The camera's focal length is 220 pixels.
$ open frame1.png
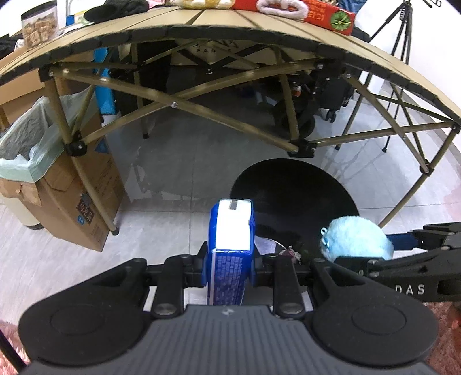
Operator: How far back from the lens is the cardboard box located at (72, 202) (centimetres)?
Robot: 36.1 cm
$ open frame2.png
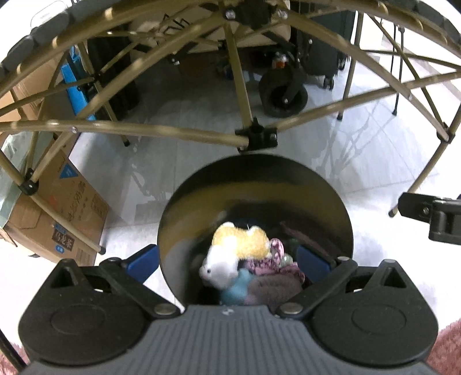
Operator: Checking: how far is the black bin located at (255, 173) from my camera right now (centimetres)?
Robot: 30.4 cm
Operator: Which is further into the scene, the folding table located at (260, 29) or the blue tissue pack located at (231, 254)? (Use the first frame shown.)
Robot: The folding table
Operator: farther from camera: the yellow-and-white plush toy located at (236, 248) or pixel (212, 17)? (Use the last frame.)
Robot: The yellow-and-white plush toy located at (236, 248)
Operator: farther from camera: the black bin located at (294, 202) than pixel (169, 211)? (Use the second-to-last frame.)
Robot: No
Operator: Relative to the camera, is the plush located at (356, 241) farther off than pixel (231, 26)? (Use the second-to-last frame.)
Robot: Yes
